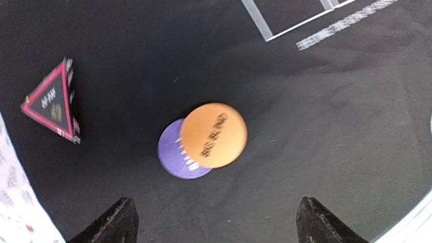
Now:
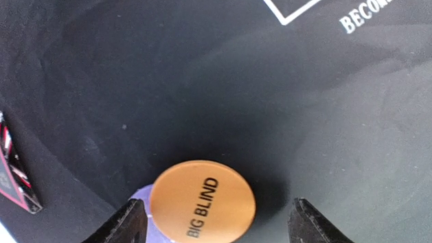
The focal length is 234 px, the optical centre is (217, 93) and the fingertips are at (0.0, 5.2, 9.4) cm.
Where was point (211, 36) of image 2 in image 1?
[232, 40]
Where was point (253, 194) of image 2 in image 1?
[246, 128]
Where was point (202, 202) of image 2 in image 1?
[215, 129]
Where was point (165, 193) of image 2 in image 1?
[193, 123]
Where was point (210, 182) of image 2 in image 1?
[222, 116]
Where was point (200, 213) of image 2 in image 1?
[213, 137]
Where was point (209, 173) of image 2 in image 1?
[222, 111]
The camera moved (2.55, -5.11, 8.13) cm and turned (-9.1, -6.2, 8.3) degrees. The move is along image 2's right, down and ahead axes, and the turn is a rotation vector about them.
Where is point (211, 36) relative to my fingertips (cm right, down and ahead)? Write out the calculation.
In image 1: (232, 40)
Lens distortion: small
Corrected for the turn = (232, 40) rotated by (9.1, 6.2, -8.3) degrees = (248, -5)
Disparity in y = -5 - 36 = -41 px
Pixels from centre = -5 - 93 = -98 px
Depth = (focal length · move down - pixels from centre · move ahead) / disparity = (234 · (-5.11) - (-98) · 8.13) / (-41) = (-1195.74 - (-796.74)) / (-41) = -399 / (-41) = 9.7 cm
Right of the camera = (x - centre x) · depth / focal length = (211 - 217) · 9.7 / 234 = -0.2 cm
Down from the camera = (y - centre y) · depth / focal length = (36 - 93) · 9.7 / 234 = -2.4 cm
Offset = (right, down, depth) - fingertips = (-0.2, -2.4, 9.7) - (0.0, 5.2, 9.4) = (-0.2, -7.6, 0.3) cm
Between the fingers? no
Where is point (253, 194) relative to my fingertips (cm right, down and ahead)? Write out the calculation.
In image 1: (246, 128)
Lens distortion: too large to triangulate
Depth ≈ 9.5 cm
Right of the camera ≈ 1.6 cm
Down from the camera ≈ 4.4 cm
Offset = (right, down, depth) - fingertips = (1.6, 4.4, 9.5) - (0.0, 5.2, 9.4) = (1.6, -0.8, 0.1) cm
Between the fingers? yes
